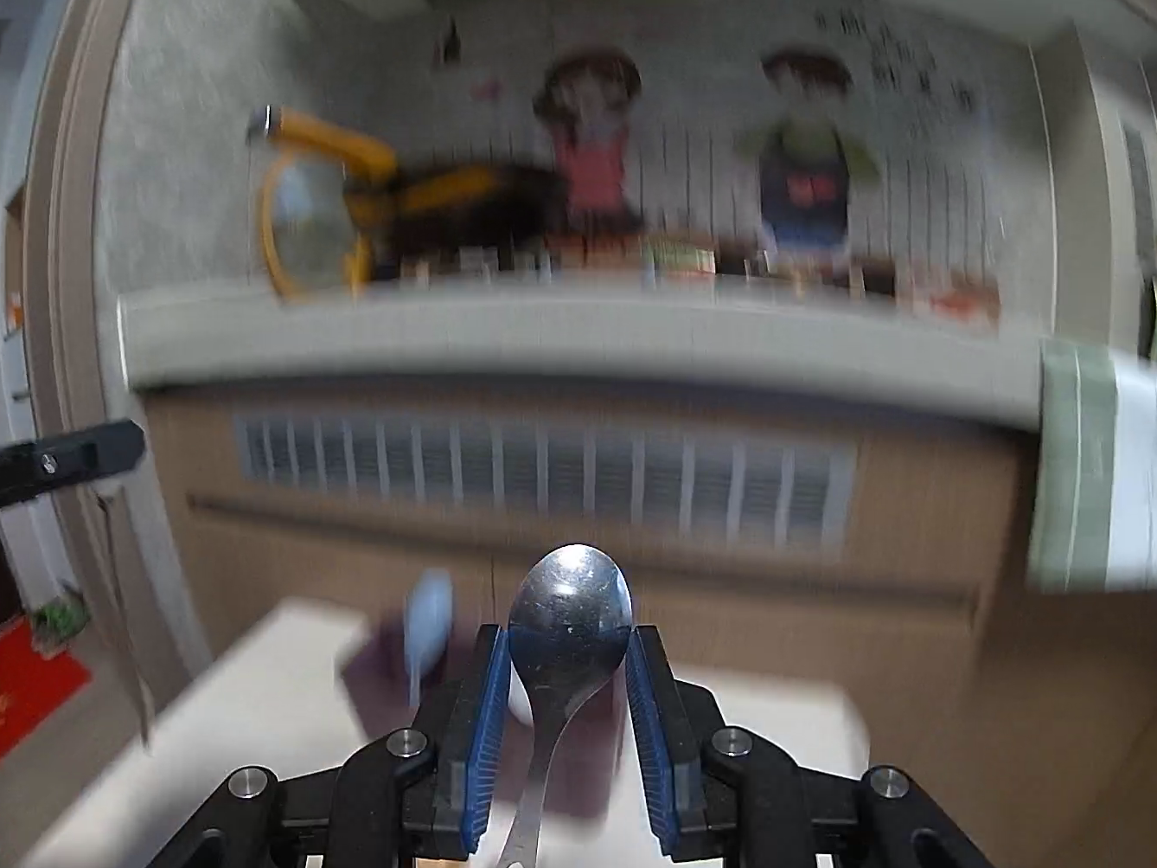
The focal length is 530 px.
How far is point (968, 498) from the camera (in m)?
0.329
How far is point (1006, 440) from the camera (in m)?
0.304
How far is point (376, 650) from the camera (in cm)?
34.8
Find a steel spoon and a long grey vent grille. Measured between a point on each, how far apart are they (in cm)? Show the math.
Steel spoon: pixel (572, 610), depth ≈ 12.5 cm
Long grey vent grille: pixel (754, 489), depth ≈ 37.6 cm
Offset in the image plane ≈ 14.2 cm
Depth offset = 37.6 − 12.5 = 25.1 cm
Total distance = √(offset in the image plane² + depth offset²) = √(14.2² + 25.1²) = 28.8 cm
